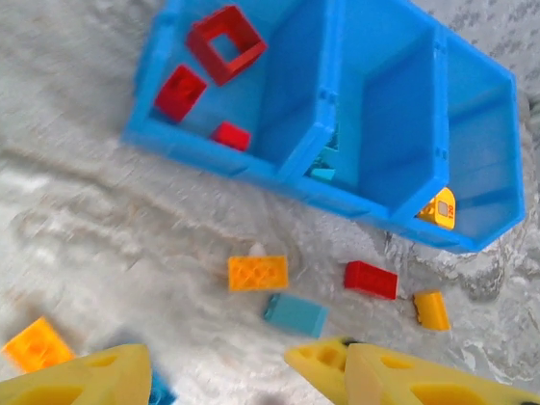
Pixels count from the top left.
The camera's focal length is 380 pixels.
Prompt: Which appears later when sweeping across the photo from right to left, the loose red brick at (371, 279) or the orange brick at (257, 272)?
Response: The orange brick.

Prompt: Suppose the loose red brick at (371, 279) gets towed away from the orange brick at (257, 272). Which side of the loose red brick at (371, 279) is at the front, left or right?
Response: Right.

